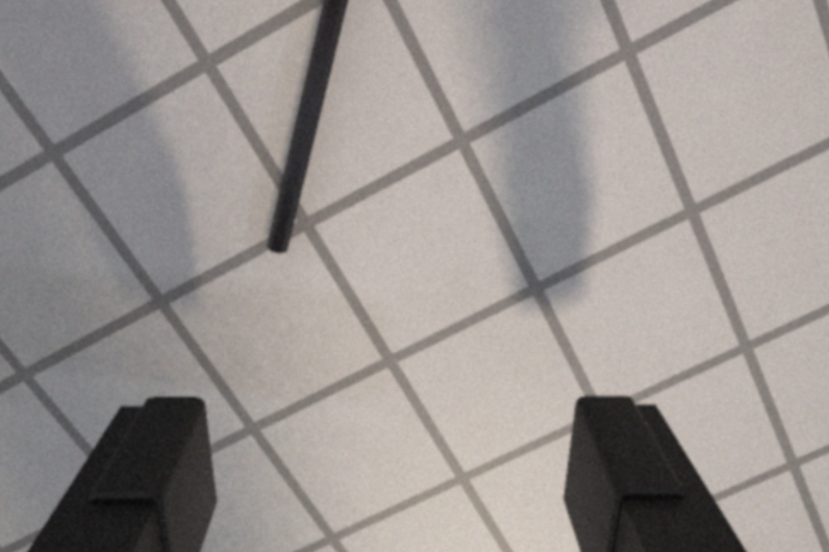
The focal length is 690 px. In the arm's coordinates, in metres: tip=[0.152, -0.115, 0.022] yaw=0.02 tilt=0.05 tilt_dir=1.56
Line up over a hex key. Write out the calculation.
Hex key: at (323, 52)
Going straight down, the gripper lands at: (392, 376)
Error right in the image ~ -0.010 m
Error up in the image ~ 0.056 m
Image right, in the arm's axes = (cos(yaw), sin(yaw)) = (cos(0.02), sin(0.02)) = (1.000, 0.020)
Image up, in the arm's axes = (-sin(yaw), cos(yaw)) = (-0.020, 1.000)
Move = error right * image right + error up * image up = -0.010 * (1.000, 0.020) + 0.056 * (-0.020, 1.000) = (-0.011, 0.056) m
Goal = tip + move = (0.152, -0.115) + (-0.011, 0.056) = (0.141, -0.059) m
Distance to move = sqrt((-0.011)**2 + 0.056**2) = 0.057 m
Already lined up (within 0.02 m)? 0.057 >= 0.02, so no
